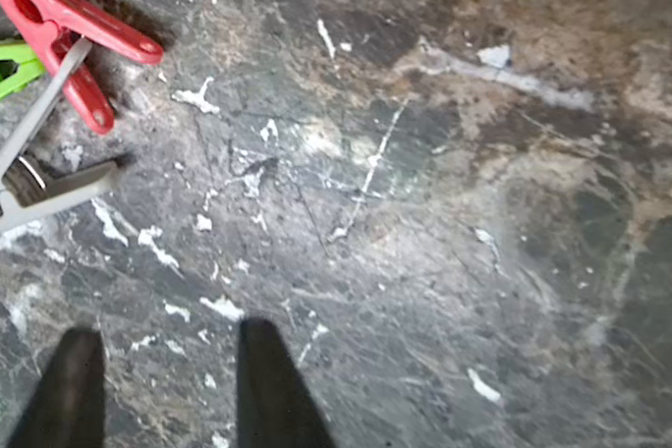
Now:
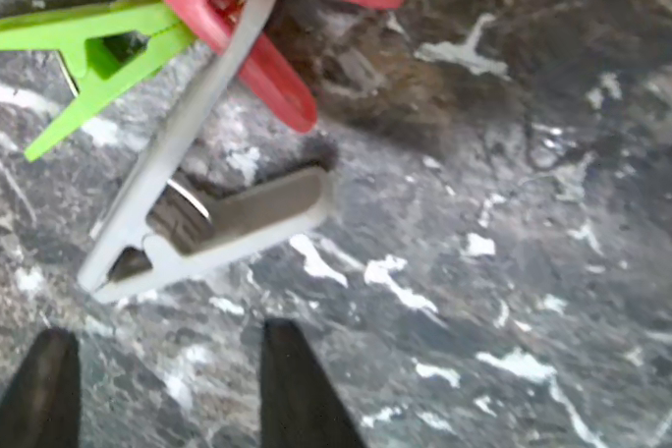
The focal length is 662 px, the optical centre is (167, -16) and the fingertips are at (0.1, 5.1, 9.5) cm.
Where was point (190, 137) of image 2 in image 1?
[32, 131]
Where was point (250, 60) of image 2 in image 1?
[74, 87]
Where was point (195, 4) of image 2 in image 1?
[44, 48]
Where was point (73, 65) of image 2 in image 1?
out of view
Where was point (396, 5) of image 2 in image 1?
[162, 64]
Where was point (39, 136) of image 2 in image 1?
out of view
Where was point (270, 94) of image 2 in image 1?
[81, 108]
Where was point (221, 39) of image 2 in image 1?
[55, 71]
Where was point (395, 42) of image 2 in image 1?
[162, 87]
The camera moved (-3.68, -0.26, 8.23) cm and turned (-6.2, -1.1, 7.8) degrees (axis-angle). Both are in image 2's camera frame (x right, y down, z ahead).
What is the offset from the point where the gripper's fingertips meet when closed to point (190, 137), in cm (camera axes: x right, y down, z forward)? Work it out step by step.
In image 1: (32, 131)
Lens distortion: small
With the camera's turn undone = (32, 131) rotated by (6.2, 1.1, -7.8) degrees = (63, 73)
Shift in x = 63 - 190 = -127 px
Pixels from centre = 63 - 167 = -104 px
Depth = (focal length × move right - pixels from centre × move ahead) / shift = (662 × (-3.68) - (-104) × 8.23) / (-127) = (-2436.16 - (-855.92)) / (-127) = -1580.24 / (-127) = 12.4 cm
Right of the camera ≈ 0.4 cm
Down from the camera ≈ 2.7 cm
From the fingertips = (right, down, depth) - fingertips = (0.4, 2.7, 12.4) - (0.1, 5.1, 9.5) = (0.3, -2.4, 2.9) cm
Between the fingers? no
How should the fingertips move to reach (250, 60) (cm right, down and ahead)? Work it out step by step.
In image 1: (74, 87)
Lens distortion: small
With the camera's turn undone = (74, 87) rotated by (6.2, 1.1, -7.8) degrees = (98, 25)
Shift in x = 98 - 250 = -152 px
Pixels from centre = 98 - 167 = -69 px
Depth = (focal length × move right - pixels from centre × move ahead) / shift = (662 × (-3.68) - (-69) × 8.23) / (-152) = (-2436.16 - (-567.87)) / (-152) = -1868.29 / (-152) = 12.3 cm
Right of the camera = (x - centre x) × depth / focal length = (250 - 167) × 12.3 / 662 = 1.5 cm
Down from the camera = (y - centre y) × depth / focal length = (60 - (-16)) × 12.3 / 662 = 1.4 cm
From the fingertips = (right, down, depth) - fingertips = (1.5, 1.4, 12.3) - (0.1, 5.1, 9.5) = (1.4, -3.7, 2.8) cm
Between the fingers? no
